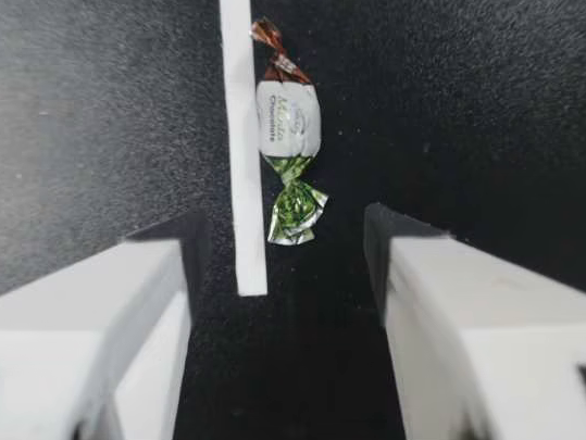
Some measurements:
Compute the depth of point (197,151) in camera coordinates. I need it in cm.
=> 19.2 centimetres or so.
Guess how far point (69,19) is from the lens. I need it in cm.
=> Point (69,19) sits about 19.2 centimetres away.
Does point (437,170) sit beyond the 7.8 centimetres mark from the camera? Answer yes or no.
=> Yes.
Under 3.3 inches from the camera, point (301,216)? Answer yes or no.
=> No.
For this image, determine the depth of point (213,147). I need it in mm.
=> The camera is 192 millimetres from point (213,147).
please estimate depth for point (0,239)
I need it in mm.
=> I'd estimate 194 millimetres.
